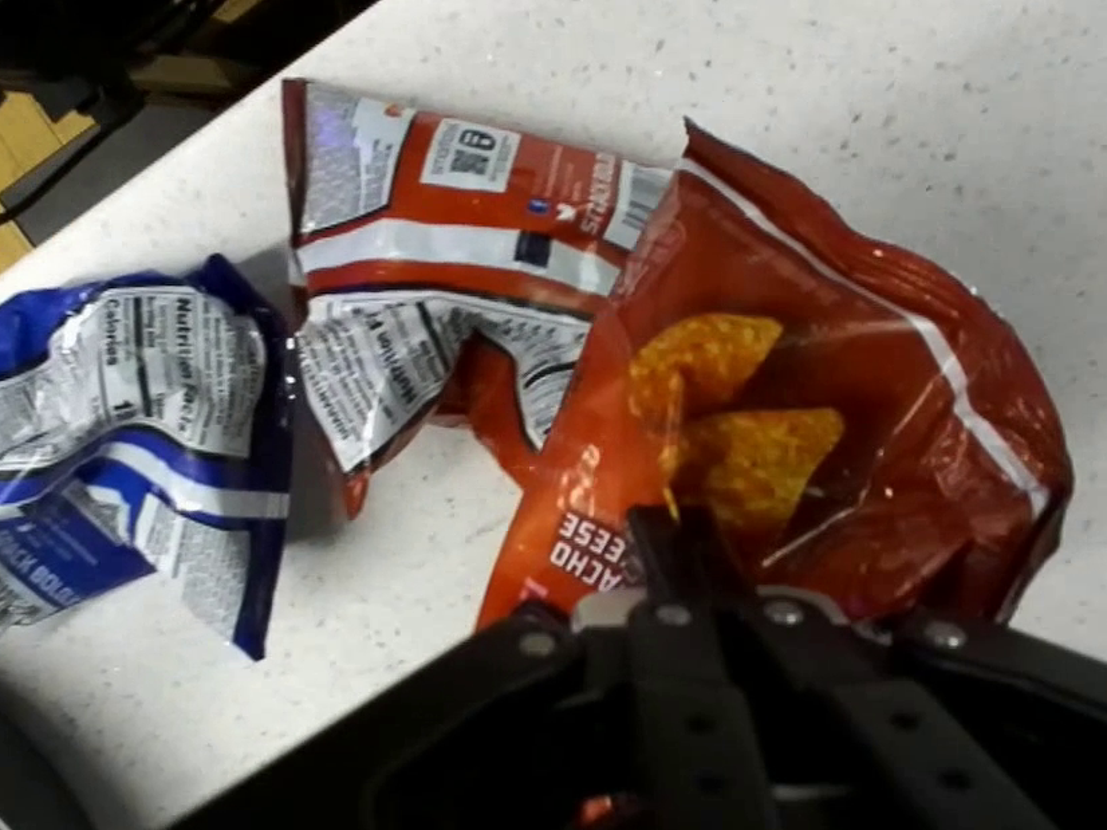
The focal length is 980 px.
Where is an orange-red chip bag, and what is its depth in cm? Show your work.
Position in the image: (811, 392)
Edges: (578, 368), (1022, 586)
Size in pixels = sqrt((1022 - 578)^2 + (586 - 368)^2) = 495 px
Actual size ≈ 8.1 cm
Distance = focal length * actual size / size in pixels = 980 * 8.1 / 495 = 16.0 cm
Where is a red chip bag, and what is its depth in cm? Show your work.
Position in the image: (465, 224)
Edges: (400, 448), (478, 124)
Size in pixels = sqrt((478 - 400)^2 + (448 - 124)^2) = 333 px
Actual size ≈ 10.0 cm
Distance = focal length * actual size / size in pixels = 980 * 10.0 / 333 = 29.4 cm
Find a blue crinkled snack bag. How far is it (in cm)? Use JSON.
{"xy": [107, 479], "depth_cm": 30.3}
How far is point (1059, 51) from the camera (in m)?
0.290
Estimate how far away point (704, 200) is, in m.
0.174
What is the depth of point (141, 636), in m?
0.368
